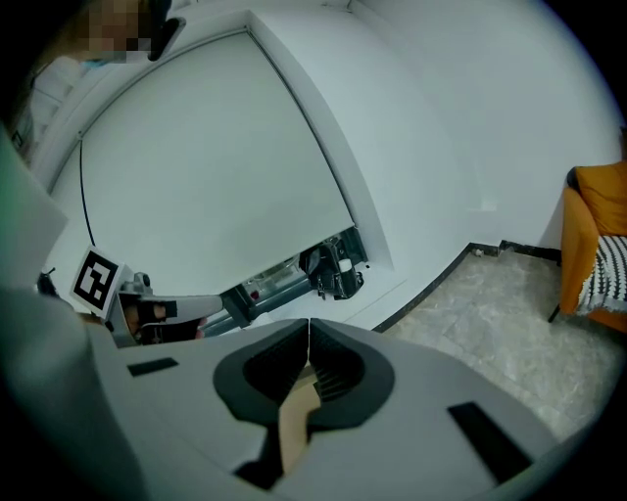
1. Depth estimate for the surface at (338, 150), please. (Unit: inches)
25.6 in
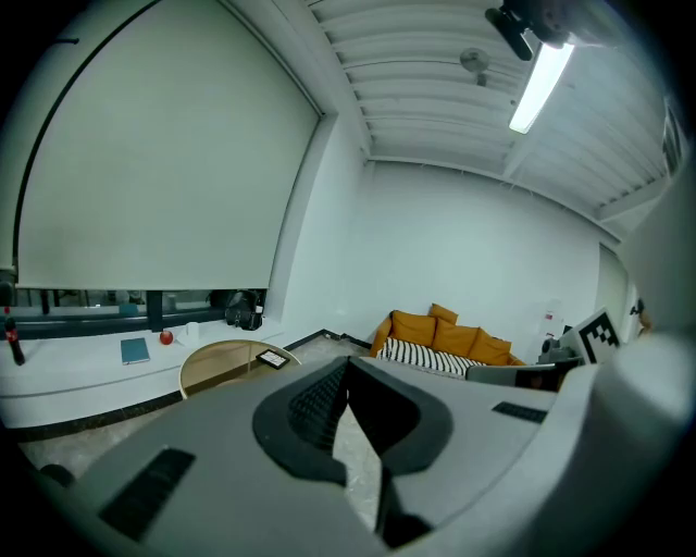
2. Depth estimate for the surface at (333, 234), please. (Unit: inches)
73.1 in
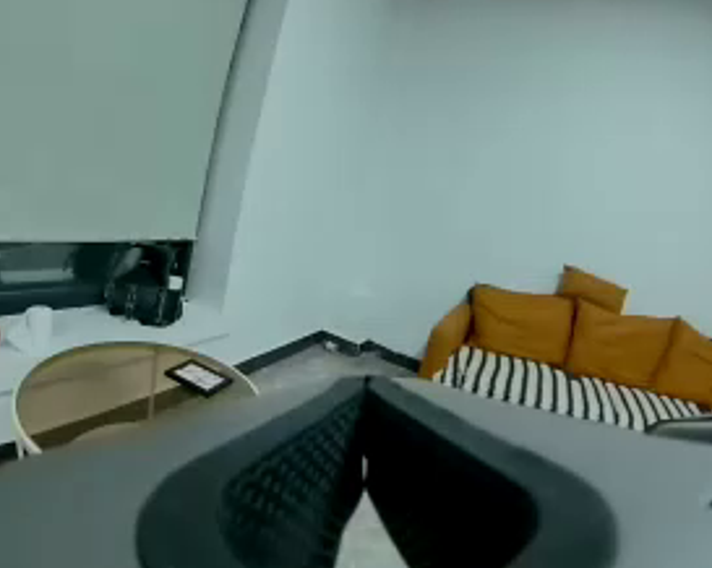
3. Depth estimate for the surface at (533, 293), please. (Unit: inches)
82.4 in
